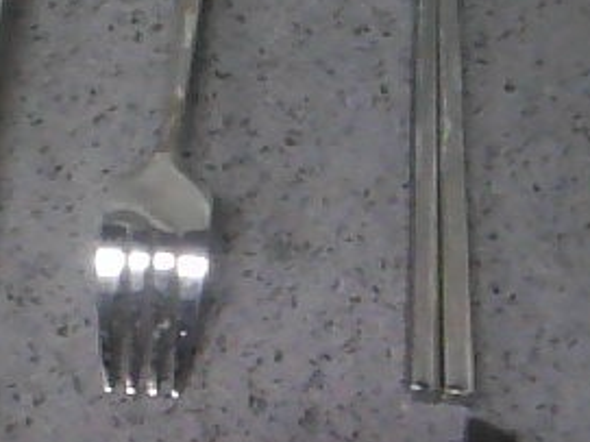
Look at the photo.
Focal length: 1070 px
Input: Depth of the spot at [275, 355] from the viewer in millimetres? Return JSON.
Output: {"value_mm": 232}
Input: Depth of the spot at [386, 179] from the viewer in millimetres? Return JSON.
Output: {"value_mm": 252}
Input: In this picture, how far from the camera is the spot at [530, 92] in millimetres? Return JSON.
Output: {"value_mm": 264}
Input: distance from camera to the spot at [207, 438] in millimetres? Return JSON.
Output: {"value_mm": 224}
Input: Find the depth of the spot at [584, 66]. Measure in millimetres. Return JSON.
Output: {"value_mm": 268}
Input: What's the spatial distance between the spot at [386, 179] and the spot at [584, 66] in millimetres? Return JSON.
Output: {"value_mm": 59}
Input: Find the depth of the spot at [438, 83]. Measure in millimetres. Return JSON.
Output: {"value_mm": 263}
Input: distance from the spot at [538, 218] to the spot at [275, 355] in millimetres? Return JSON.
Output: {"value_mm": 69}
